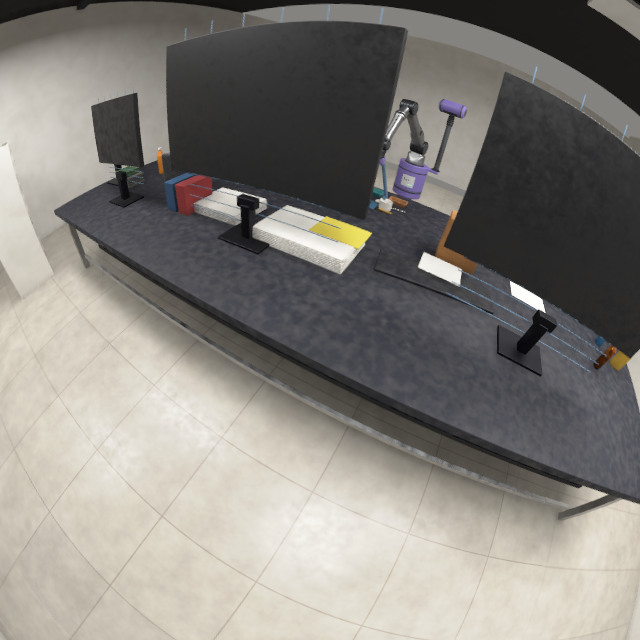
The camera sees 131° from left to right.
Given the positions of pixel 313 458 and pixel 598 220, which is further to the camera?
pixel 313 458

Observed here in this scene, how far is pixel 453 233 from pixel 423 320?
0.425 metres

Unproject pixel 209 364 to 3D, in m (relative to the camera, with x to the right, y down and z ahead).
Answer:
(-0.745, 0.300, 1.772)

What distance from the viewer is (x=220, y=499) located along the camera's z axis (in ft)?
3.967

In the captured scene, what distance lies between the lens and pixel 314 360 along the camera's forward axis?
1.023 m

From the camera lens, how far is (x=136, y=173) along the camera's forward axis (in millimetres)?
2013

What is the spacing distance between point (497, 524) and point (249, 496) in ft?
5.041

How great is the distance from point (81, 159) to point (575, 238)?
5.366m

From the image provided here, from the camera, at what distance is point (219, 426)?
149.7cm

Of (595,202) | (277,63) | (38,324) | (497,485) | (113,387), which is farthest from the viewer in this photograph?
(38,324)

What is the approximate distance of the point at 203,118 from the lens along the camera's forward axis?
3.563 ft

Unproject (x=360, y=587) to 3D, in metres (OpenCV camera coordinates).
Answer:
(0.207, 1.365, 0.954)

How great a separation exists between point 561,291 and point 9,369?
380.9 cm

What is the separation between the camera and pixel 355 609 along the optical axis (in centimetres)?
86.1

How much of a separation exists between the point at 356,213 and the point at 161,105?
4.922 m

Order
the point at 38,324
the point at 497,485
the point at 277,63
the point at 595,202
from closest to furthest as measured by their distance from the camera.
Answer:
1. the point at 595,202
2. the point at 277,63
3. the point at 497,485
4. the point at 38,324

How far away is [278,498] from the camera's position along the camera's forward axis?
1266 millimetres

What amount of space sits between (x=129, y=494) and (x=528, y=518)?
250.8cm

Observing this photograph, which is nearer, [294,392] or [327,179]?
[327,179]

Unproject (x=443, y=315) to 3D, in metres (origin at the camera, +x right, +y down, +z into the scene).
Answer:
(0.606, -0.022, 1.284)

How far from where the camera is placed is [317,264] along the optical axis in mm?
1412

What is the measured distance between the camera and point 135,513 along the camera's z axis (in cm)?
103.3

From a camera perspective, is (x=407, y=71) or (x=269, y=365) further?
(x=407, y=71)
